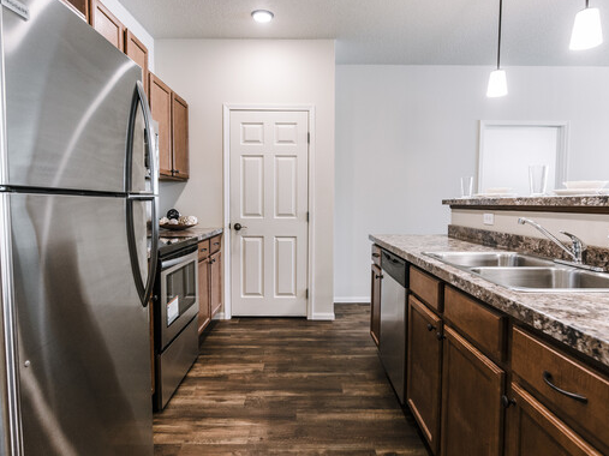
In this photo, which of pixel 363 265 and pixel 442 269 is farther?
pixel 363 265

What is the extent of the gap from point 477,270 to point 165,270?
62.6 inches

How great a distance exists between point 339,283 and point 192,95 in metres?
2.65

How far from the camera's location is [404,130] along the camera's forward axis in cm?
428

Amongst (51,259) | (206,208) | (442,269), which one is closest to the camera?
(51,259)

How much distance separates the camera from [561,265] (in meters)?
1.51

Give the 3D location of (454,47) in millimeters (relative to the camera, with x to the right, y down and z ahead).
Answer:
(1590, -1917, 3792)

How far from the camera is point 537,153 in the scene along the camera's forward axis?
14.6ft

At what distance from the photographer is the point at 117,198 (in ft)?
3.96

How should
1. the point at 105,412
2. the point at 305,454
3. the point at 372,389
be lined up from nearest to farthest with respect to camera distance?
the point at 105,412 → the point at 305,454 → the point at 372,389

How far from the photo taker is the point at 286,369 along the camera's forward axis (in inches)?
101

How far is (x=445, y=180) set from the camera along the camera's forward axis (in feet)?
14.2

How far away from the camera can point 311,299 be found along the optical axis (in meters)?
3.69

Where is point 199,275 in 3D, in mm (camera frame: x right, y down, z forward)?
(-843, 381, 2889)

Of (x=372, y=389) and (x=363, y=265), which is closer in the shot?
(x=372, y=389)

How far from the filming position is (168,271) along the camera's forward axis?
6.80 ft

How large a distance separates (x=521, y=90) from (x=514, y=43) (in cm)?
81

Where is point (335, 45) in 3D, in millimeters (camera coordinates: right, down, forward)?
(324, -1907, 3721)

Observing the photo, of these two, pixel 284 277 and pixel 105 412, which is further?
pixel 284 277

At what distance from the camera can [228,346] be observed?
9.72ft

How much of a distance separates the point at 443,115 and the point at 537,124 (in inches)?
45.6

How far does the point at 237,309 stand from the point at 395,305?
6.82 feet

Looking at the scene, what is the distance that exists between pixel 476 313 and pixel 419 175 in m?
3.38
